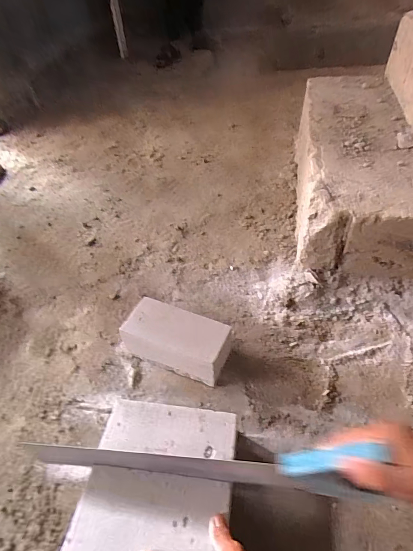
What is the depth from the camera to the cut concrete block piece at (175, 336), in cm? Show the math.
Opposite edges: (126, 319), (227, 359)
True span across the line of sight ≈ 21.0 cm
Span in the image = √((227 − 126)² + (359 − 319)²) = 109 px
Focal length ≈ 320 px
Depth = focal length × true span / span in the image = 320 × 21.0 / 109 = 61.7 cm
